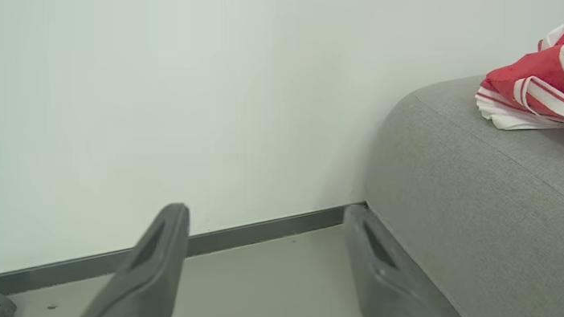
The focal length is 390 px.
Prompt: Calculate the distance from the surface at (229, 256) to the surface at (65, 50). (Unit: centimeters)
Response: It's about 46.3 cm.

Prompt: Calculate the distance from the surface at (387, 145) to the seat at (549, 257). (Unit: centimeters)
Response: It's about 31.4 cm.

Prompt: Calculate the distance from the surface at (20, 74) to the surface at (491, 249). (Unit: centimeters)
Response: It's about 65.4 cm.

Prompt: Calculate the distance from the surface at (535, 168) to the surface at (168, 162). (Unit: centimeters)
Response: It's about 52.3 cm.

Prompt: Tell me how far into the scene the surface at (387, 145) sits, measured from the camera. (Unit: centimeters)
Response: Its depth is about 68.5 cm.

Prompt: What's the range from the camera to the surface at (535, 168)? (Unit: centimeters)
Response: Somewhere near 46.6 cm.

